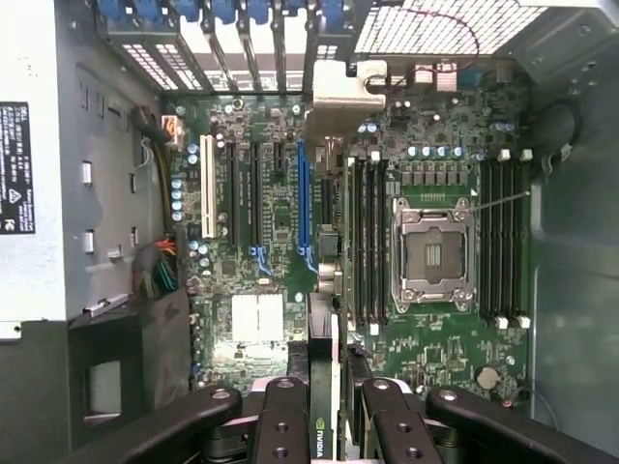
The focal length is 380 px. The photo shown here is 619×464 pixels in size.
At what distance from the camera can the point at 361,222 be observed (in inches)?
13.34

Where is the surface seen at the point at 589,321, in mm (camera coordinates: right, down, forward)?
(209, 63, 280)

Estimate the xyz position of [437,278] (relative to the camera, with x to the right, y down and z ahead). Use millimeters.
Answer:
(117, 38, 344)

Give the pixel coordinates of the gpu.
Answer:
(321, 437)

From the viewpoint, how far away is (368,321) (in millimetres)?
340

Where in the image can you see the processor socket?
[431,252]

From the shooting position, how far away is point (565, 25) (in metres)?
0.233

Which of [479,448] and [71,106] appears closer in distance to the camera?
[479,448]

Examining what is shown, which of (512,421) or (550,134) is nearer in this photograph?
(512,421)

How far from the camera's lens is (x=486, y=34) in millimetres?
263

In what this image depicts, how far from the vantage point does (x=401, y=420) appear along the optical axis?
8.6 centimetres

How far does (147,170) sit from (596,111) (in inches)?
13.30

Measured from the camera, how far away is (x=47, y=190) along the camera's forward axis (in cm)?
18.6

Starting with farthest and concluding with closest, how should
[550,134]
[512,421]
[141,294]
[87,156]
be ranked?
[550,134] → [141,294] → [87,156] → [512,421]

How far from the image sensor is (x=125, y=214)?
0.860ft

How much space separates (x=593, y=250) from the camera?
0.903 feet

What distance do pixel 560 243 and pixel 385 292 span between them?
0.150 m

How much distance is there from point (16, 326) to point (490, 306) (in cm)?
34.9

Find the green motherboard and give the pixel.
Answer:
(256,372)

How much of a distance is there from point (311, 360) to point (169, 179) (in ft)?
0.826
